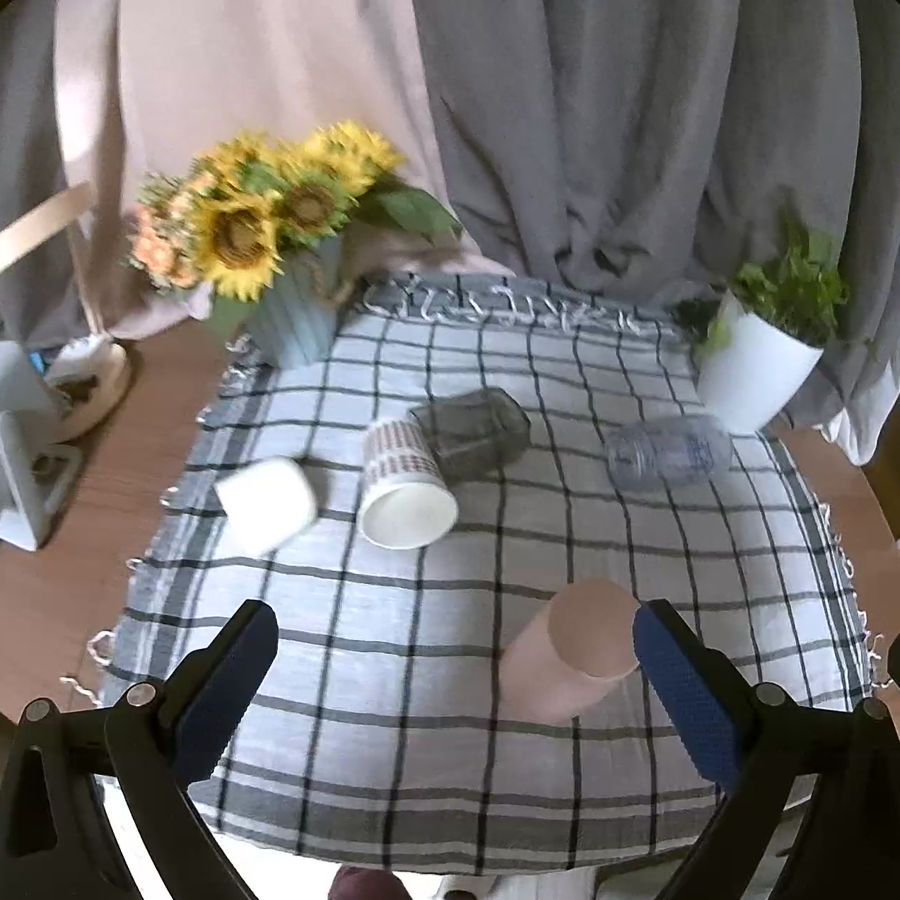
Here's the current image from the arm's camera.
### Suppose the camera faces due south. Is the pink cup @ (572, 652) on the west or east side of the patterned paper cup @ (407, 508)?
west

### If the patterned paper cup @ (407, 508) and the pink cup @ (572, 652) got mixed up and traded places, where would the pink cup @ (572, 652) sit relative to the patterned paper cup @ (407, 508) afterward, left or right?
left

### Under the rule 'ignore the pink cup @ (572, 652) unless it is the nearer of it and the patterned paper cup @ (407, 508) to the lens', is the pink cup @ (572, 652) ignored?
no

